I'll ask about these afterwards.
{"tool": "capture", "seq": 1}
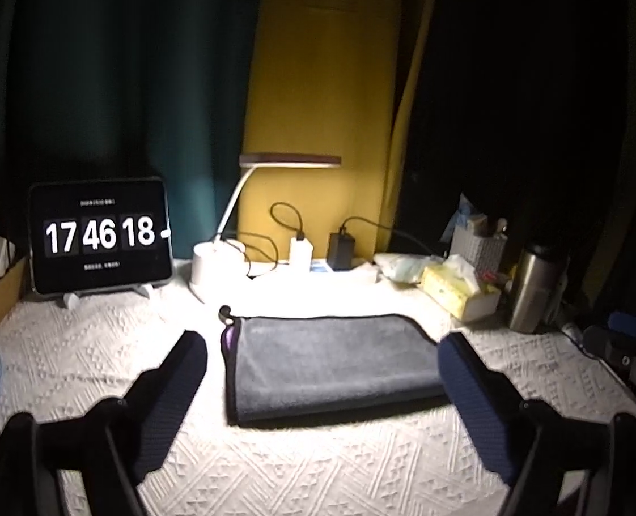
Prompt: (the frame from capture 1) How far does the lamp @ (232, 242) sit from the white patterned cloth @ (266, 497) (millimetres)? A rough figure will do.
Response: 442 mm

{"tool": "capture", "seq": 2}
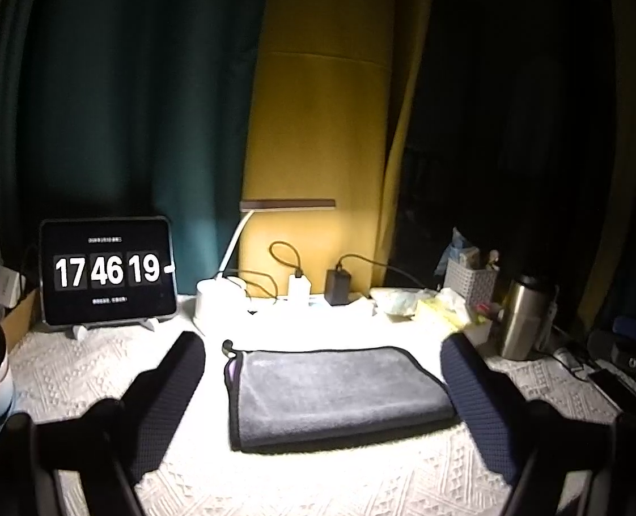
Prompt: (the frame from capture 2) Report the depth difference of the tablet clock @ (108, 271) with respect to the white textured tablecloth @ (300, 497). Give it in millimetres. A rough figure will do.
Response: 224 mm

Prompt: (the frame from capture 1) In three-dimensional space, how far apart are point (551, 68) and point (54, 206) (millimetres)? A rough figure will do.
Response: 1208 mm

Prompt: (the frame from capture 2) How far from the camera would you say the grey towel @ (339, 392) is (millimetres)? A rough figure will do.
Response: 474 mm

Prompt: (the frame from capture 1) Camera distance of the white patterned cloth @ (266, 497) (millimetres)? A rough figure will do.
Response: 263 mm

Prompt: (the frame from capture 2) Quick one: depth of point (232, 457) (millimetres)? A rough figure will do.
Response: 340 mm

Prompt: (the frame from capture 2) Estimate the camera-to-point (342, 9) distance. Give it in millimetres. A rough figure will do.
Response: 508 mm

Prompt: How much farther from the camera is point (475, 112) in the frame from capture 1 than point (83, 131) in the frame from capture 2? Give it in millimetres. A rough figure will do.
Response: 208 mm

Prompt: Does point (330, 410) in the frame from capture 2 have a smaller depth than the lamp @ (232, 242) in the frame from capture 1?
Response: Yes

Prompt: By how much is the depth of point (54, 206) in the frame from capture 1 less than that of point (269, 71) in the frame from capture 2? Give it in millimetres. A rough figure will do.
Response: 103 mm

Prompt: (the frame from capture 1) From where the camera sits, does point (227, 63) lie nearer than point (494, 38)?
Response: Yes

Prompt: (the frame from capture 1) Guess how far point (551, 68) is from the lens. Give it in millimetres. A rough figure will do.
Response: 703 mm

